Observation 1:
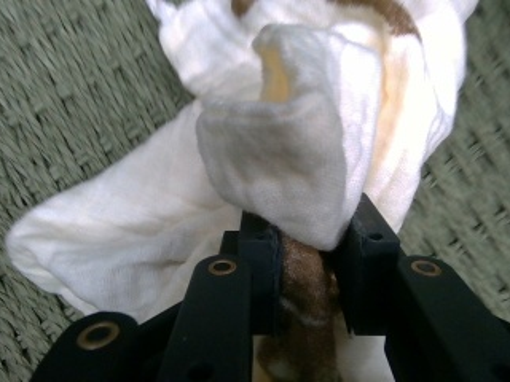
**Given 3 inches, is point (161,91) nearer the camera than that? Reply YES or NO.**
NO.

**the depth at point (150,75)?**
5.4 inches.

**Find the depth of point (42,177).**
5.3 inches.

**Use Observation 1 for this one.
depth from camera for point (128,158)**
4.5 inches.

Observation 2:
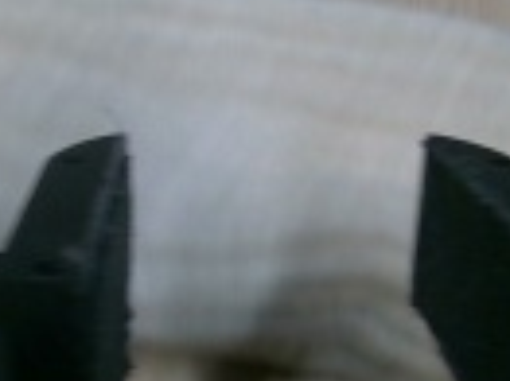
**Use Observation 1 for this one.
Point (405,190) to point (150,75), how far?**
4.0 inches.

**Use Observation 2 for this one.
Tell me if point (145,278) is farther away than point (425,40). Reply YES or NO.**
NO.

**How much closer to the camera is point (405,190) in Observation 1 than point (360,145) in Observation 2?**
2.4 inches.

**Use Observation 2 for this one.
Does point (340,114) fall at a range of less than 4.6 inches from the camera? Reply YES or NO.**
NO.

